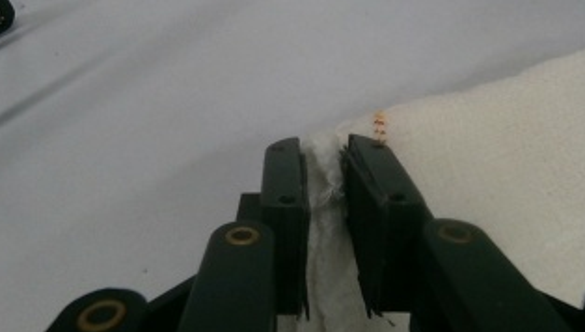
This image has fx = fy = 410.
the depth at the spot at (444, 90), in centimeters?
13.6 centimeters
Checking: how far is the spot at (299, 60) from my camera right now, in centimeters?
13.2 centimeters
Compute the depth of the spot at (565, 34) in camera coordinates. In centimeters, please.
15.2 centimeters
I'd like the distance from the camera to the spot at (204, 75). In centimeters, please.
12.6 centimeters
